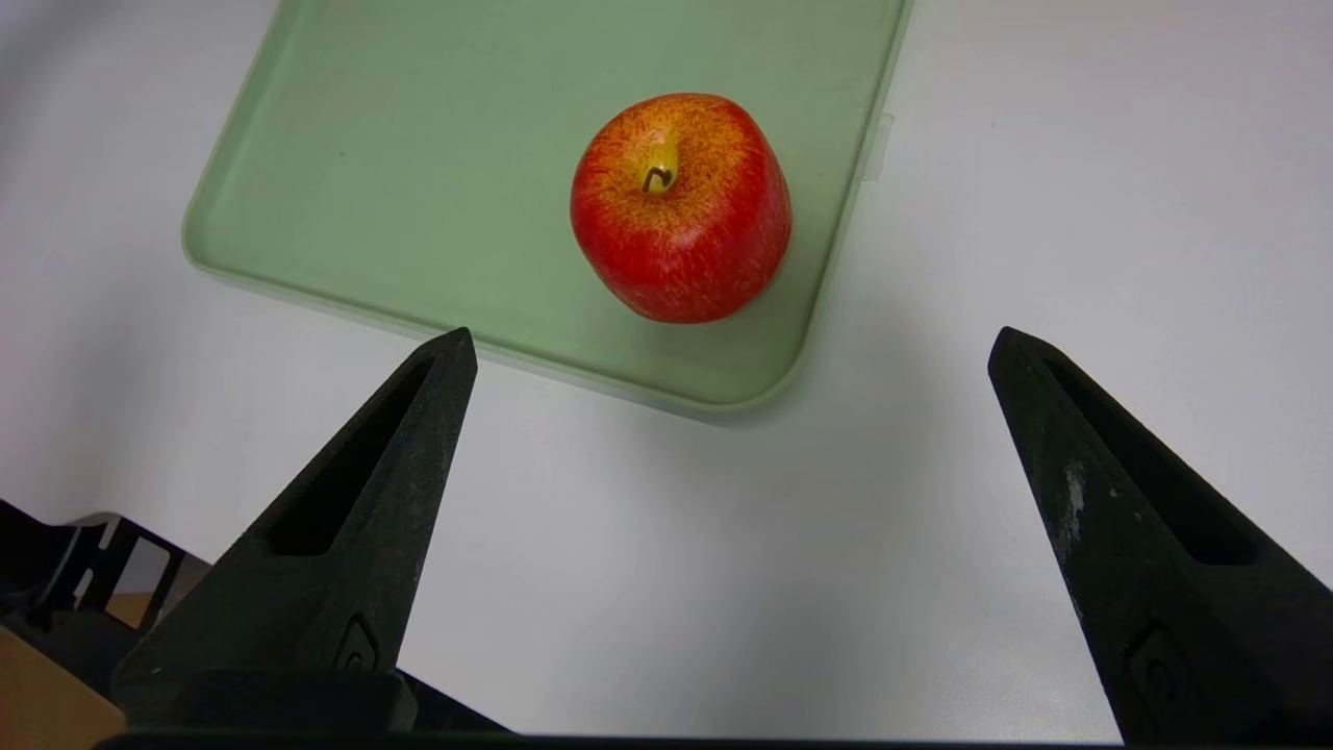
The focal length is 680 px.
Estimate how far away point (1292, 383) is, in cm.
21.0
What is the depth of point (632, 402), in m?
0.28
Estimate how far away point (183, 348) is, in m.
0.39
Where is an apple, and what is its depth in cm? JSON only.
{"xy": [678, 196], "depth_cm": 21.6}
